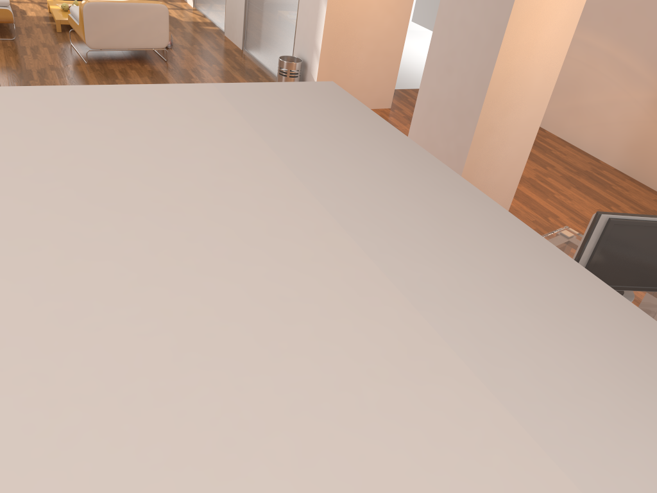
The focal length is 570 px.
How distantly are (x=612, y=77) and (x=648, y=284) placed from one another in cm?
412

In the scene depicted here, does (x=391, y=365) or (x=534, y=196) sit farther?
(x=534, y=196)

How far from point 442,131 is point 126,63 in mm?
3996

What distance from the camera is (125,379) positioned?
0.19m

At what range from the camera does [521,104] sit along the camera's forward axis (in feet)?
13.1

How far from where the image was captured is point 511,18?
3.53 metres

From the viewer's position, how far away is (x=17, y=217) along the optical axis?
0.25 metres

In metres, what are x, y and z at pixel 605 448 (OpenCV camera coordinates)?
(0.09, 0.07, 0.19)

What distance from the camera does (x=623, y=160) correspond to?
5838mm

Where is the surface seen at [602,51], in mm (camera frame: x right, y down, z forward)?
(2828, -2014, 5866)

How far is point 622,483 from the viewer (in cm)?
18

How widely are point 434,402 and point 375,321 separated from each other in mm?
43

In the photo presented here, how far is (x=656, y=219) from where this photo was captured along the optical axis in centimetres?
230

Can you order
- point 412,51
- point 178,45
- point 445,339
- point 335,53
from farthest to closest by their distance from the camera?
point 412,51
point 178,45
point 335,53
point 445,339

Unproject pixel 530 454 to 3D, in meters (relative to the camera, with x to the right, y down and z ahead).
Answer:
(0.07, 0.07, 0.19)

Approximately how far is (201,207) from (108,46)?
22.0 feet

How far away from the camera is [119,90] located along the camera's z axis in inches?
15.5

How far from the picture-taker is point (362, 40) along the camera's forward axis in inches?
229

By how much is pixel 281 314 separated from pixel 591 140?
262 inches

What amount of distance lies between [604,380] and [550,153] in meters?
6.32

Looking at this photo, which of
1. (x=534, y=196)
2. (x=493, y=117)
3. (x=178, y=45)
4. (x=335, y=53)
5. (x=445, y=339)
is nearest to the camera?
(x=445, y=339)

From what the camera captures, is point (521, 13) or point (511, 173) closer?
point (521, 13)
